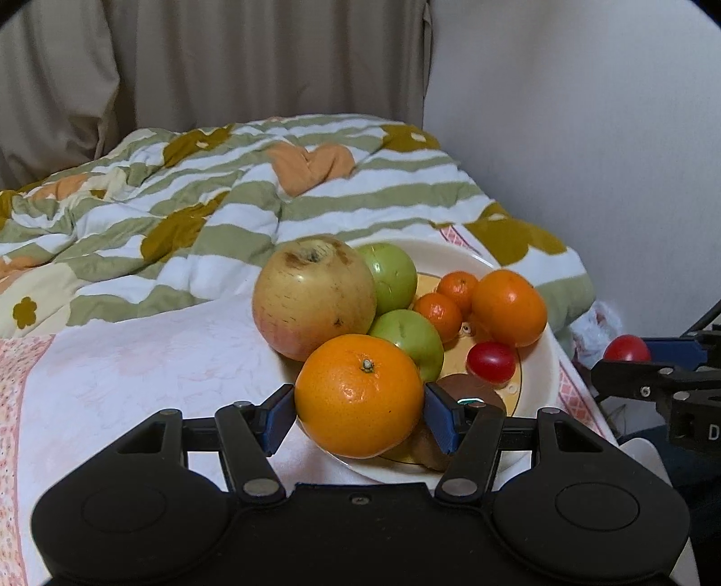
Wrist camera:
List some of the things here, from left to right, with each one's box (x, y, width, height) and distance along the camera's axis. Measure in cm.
1. striped blanket: [0, 115, 593, 223], 60.2 cm
2. brown round fruit: [252, 236, 124, 125], 16.8 cm
3. white plate: [329, 237, 231, 253], 21.1 cm
4. green fruit: [357, 243, 61, 73], 23.4 cm
5. green fruit: [368, 309, 76, 73], 19.6 cm
6. brown round fruit: [406, 373, 100, 99], 16.8 cm
7. clear plastic bag: [570, 301, 54, 68], 62.9 cm

